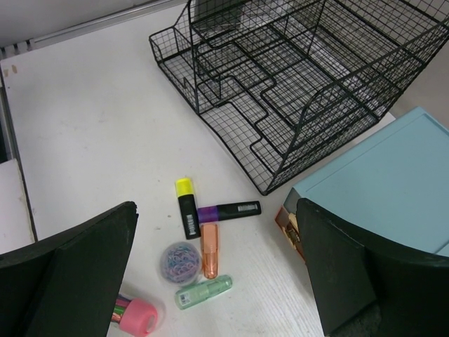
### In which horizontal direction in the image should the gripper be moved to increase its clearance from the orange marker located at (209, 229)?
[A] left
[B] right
[B] right

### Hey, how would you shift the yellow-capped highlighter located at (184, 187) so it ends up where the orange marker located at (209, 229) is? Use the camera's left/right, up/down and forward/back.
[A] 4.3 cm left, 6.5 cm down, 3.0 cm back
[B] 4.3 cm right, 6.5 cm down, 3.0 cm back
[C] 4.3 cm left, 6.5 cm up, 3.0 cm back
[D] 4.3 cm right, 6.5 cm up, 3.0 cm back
[B] 4.3 cm right, 6.5 cm down, 3.0 cm back

